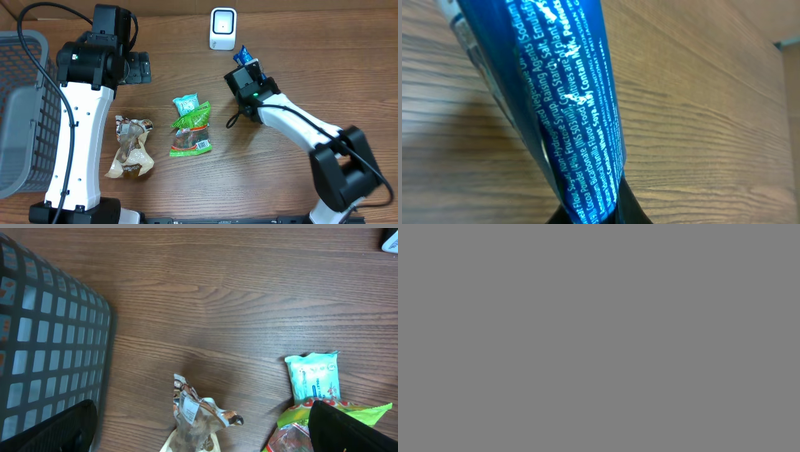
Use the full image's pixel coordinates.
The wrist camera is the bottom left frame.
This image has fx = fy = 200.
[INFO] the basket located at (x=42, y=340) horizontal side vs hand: Left.
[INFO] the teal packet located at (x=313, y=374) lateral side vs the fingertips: Right.
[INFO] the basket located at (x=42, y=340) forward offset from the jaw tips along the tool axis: 14.5 cm.
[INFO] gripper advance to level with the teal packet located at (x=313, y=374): 19.7 cm.
